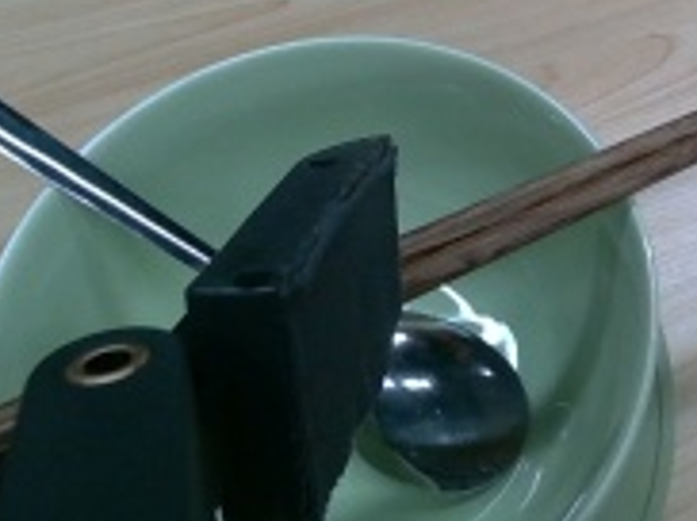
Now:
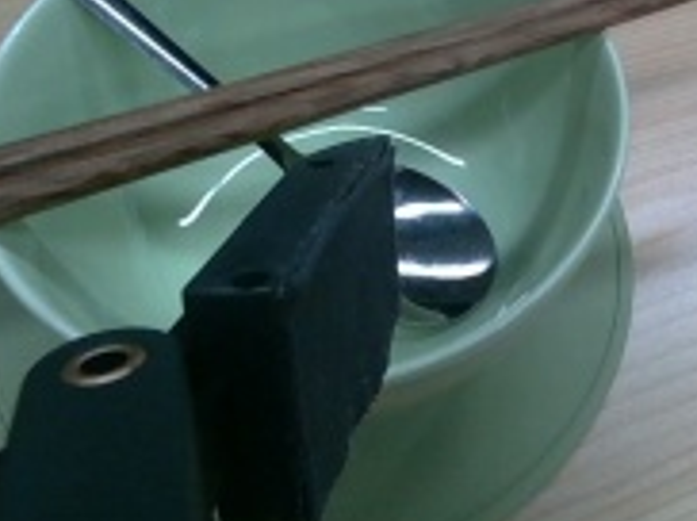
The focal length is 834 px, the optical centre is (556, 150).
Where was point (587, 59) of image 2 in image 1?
[613, 223]
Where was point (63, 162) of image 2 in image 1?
hidden
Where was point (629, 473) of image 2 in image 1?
out of view
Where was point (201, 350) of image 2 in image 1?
on the gripper
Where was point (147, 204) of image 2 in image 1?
hidden
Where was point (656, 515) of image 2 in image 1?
out of view
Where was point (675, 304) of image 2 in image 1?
out of view
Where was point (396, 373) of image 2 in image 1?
out of view
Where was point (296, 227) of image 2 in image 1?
on the gripper
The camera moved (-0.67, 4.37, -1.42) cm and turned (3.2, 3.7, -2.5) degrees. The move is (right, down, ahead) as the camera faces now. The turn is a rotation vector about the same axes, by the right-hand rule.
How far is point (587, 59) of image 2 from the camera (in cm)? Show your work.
Same point in image 1: (613, 223)
Lens distortion: small
With the camera's turn undone = (613, 223) rotated by (-3.2, -3.7, 2.5) degrees = (555, 271)
Disparity in y = 271 − 59 = 212 px
Pixels from centre = 271 − 150 = 121 px
Depth = (focal length × move down − pixels from centre × move ahead) ÷ disparity = (834 × 4.37 − 121 × (-1.42)) ÷ 212 = (3644.58 − (-171.82)) ÷ 212 = 3816.4 ÷ 212 = 18.0 cm
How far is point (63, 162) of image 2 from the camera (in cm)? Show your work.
Same point in image 1: hidden, so can't triangulate
Depth ≈ 13.4 cm
